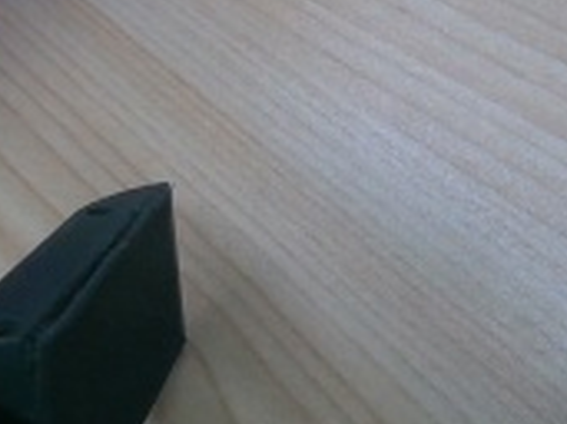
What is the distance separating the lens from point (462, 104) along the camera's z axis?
4.61 inches

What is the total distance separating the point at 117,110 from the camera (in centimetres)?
12.5

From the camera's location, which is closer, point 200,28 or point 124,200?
point 124,200

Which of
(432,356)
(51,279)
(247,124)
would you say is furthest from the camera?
(247,124)

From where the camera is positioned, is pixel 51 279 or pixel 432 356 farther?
pixel 432 356

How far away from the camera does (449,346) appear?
0.100 metres

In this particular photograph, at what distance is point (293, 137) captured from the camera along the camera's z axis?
11.9 centimetres

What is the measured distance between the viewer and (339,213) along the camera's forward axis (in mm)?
111

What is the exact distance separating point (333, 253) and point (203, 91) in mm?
38

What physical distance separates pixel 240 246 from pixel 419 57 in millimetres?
45

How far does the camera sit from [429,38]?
124mm

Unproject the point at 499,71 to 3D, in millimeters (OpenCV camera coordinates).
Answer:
(37, -24, 119)

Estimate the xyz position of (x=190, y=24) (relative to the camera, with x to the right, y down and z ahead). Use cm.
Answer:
(-1.6, -3.4, 13.2)

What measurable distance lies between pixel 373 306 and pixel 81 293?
47 millimetres

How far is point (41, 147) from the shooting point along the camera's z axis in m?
0.124

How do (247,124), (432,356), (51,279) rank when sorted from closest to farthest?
(51,279) → (432,356) → (247,124)

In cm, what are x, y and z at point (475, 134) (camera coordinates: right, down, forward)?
(3.1, -1.3, 11.4)

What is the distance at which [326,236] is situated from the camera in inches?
4.33

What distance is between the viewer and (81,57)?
0.131 meters

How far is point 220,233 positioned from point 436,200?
33 millimetres

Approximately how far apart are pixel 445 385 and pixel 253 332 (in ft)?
0.092

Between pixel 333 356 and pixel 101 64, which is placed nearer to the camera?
pixel 333 356

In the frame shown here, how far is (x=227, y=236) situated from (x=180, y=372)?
0.069ft
